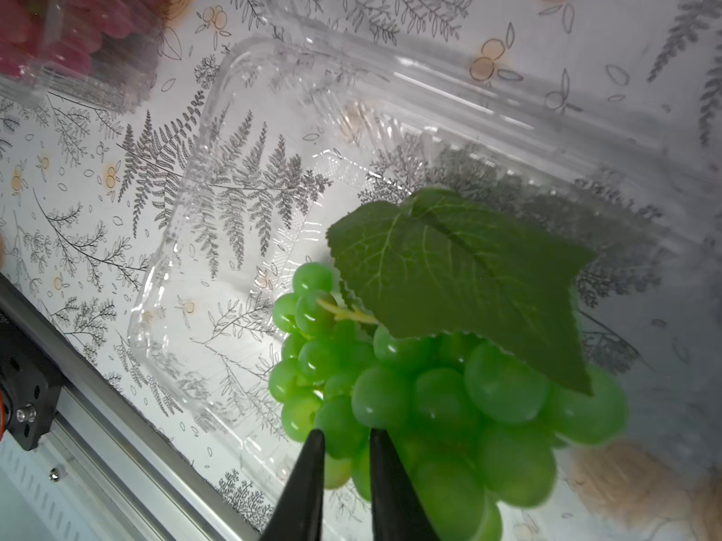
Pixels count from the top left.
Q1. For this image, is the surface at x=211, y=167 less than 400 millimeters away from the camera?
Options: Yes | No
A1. Yes

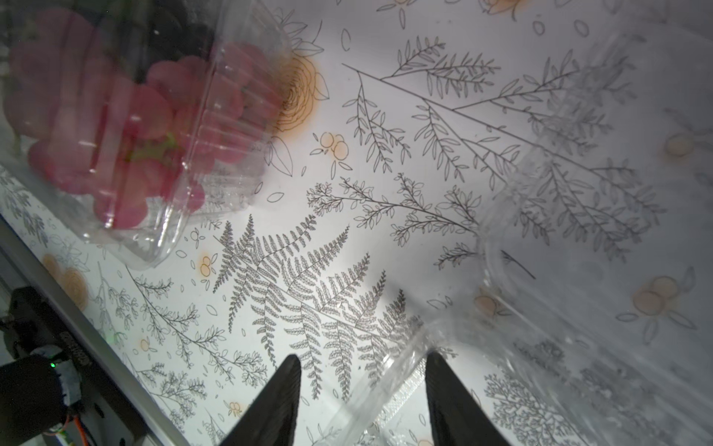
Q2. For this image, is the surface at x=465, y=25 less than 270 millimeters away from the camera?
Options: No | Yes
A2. Yes

